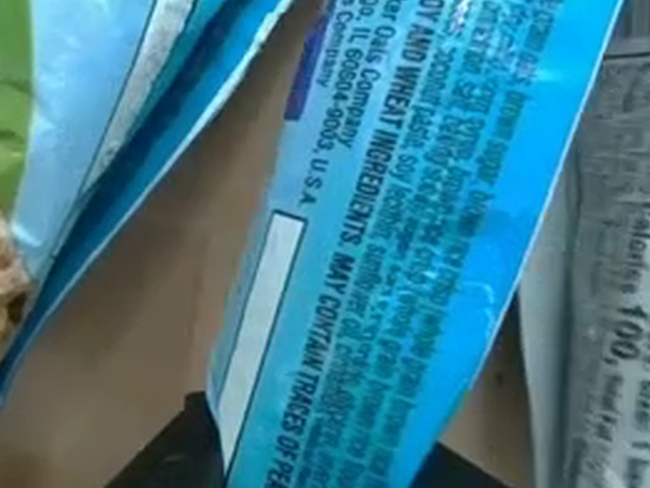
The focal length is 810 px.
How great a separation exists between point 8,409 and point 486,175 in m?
0.079

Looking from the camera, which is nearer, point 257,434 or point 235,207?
point 257,434

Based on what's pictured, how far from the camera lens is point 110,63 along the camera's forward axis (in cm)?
9.3

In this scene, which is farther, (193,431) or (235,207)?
(235,207)

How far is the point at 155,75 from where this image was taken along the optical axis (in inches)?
3.84

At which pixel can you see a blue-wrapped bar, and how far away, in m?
[427,227], 0.078 m

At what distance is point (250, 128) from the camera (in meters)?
0.115

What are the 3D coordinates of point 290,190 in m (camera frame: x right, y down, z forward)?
(-0.004, -0.005, 0.084)

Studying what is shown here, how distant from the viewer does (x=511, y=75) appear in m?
0.078

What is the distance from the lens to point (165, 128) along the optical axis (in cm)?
10.2

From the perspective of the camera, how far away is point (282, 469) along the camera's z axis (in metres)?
0.081

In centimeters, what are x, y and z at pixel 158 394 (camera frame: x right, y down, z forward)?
(-2.5, 2.2, 11.7)

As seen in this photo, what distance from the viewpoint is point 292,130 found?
0.277ft

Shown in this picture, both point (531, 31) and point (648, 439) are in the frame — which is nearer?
point (531, 31)

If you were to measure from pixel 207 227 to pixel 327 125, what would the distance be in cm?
3.9

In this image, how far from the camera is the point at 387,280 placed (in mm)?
79

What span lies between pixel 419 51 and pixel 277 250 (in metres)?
0.023

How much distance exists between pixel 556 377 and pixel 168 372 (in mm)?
54
